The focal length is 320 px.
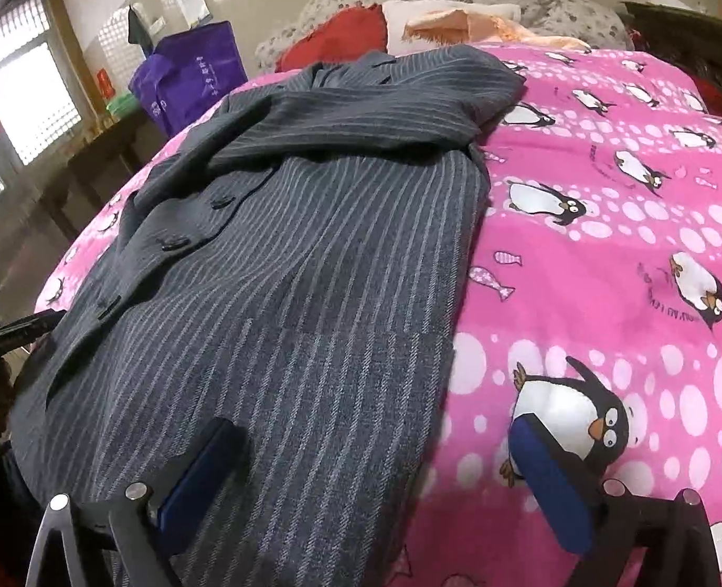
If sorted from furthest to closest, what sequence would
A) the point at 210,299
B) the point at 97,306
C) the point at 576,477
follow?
the point at 97,306, the point at 210,299, the point at 576,477

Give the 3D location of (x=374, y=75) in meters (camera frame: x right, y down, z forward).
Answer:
(0.015, -0.270, 0.335)

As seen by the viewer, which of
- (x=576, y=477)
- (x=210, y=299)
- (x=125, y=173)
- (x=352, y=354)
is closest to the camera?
(x=576, y=477)

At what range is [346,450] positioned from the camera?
0.090 meters

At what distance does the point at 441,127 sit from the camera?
0.656 ft

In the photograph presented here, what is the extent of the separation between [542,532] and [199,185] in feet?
1.200

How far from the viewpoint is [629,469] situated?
6.8 centimetres

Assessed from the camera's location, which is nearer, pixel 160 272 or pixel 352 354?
pixel 352 354

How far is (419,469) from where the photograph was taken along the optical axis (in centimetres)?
9.0

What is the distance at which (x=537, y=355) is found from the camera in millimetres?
107

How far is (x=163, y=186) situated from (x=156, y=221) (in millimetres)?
76

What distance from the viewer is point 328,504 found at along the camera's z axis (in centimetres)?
7.9

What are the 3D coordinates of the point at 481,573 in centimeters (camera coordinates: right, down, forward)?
(3.5, 8.0, 6.3)

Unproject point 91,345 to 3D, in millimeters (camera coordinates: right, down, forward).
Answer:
(-162, 26, 143)

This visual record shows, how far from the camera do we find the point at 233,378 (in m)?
0.109

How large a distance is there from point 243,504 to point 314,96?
0.297m

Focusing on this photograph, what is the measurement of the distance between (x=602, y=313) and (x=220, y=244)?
0.218 m

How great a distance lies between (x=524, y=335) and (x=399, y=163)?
0.480 feet

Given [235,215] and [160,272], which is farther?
[235,215]

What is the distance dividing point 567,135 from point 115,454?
1.177 ft

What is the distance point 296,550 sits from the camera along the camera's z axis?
2.78 inches

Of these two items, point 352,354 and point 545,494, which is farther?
point 352,354

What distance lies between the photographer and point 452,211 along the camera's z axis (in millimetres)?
153
